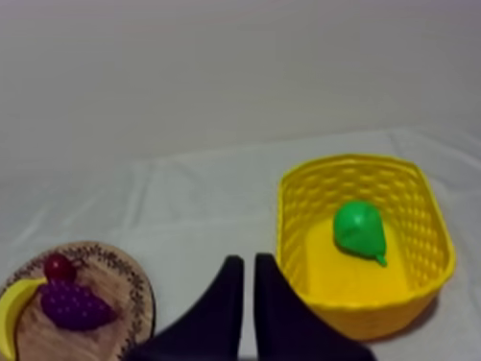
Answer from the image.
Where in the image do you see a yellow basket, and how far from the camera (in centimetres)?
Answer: (392, 311), 31 cm
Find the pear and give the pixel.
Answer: (358, 230)
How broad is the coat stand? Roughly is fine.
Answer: No coat stand in view.
